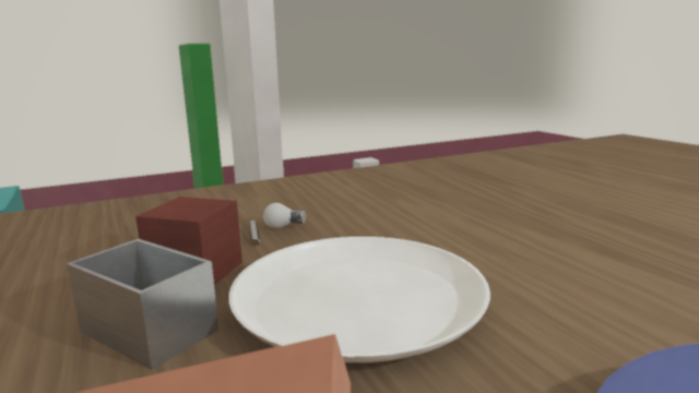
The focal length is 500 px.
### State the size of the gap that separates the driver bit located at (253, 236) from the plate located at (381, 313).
54 millimetres

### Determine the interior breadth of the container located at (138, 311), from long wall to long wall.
41 millimetres

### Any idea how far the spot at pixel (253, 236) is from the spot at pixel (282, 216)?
36 millimetres

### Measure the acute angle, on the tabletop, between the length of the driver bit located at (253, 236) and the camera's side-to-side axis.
77 deg

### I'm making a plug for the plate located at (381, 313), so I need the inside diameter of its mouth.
153 millimetres

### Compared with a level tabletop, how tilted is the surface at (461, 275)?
41 deg

